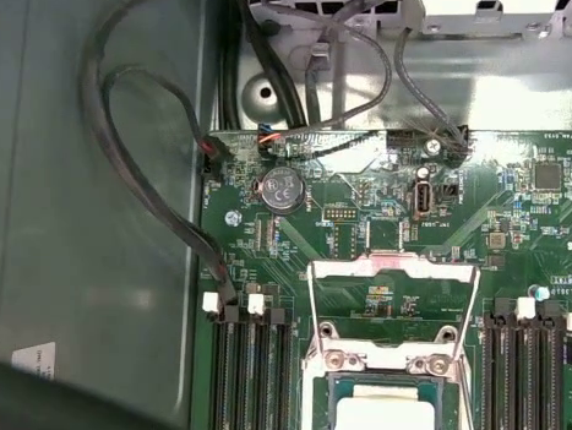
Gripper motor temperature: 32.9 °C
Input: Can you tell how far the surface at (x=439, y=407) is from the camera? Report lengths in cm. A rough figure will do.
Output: 20
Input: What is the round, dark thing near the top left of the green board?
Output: It is a round black component with a CE mark printed on its top.
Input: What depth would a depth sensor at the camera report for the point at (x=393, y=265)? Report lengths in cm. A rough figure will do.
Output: 22
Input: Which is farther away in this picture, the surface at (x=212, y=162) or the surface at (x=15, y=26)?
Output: surface at (x=212, y=162)
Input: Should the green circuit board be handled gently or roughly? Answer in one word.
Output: Gently
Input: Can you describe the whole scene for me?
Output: The photo looks down into a metal case holding a green circuit board. A metal bracket surrounds a silver-topped chip at the bottom, with rows of dark slots on both sides. Black cables run along the left side and across the top.
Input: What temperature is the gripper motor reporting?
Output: The gripper motor is reporting 32.9 °C.
